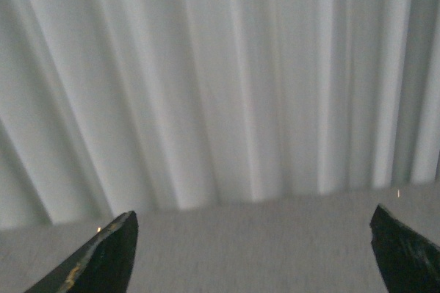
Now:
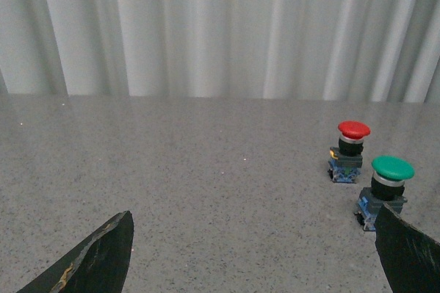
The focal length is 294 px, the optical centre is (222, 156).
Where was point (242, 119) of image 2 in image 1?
[229, 245]
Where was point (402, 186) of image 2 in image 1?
out of view
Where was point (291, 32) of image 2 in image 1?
[271, 133]
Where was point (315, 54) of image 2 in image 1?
[302, 148]
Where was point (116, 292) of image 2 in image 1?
on the gripper
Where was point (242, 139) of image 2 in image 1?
[225, 286]
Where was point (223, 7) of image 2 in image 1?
[194, 120]
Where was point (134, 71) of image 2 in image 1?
[114, 193]
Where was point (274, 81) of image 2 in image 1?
[262, 182]
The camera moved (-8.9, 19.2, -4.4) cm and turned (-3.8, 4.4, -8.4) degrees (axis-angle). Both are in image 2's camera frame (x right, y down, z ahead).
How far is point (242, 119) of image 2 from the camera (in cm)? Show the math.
In image 1: (229, 245)
Lens distortion: small
With the camera's turn undone = (229, 245) rotated by (3.8, -4.4, 8.4) degrees = (195, 223)
Parallax in y = 223 - 119 = 104 px
Pixels from centre = 223 - 156 = 67 px
Depth = (focal length · move down - pixels from centre · move ahead) / parallax = (294 · 19.2 - 67 · (-4.4)) / 104 = (5644.8 - (-294.8)) / 104 = 5939.6 / 104 = 57.1 cm
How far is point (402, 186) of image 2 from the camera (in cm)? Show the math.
In image 1: out of view, so can't triangulate
Estimated depth ≈ 28.2 cm
